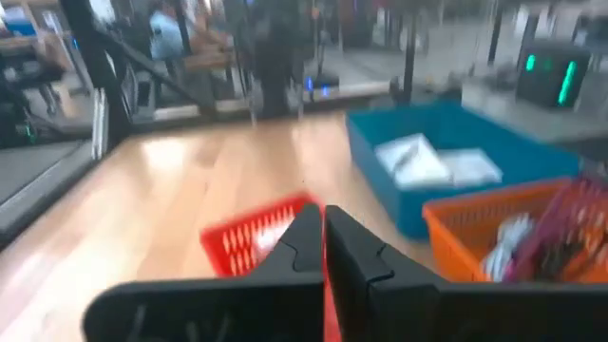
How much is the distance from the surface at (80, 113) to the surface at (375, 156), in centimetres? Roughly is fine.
74 cm
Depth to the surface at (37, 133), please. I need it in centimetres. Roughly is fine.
69 cm
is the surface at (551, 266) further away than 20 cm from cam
Yes
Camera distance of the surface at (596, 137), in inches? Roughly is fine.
93 in
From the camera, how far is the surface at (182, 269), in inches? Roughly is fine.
12 in
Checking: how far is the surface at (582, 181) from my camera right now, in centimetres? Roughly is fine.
29 cm
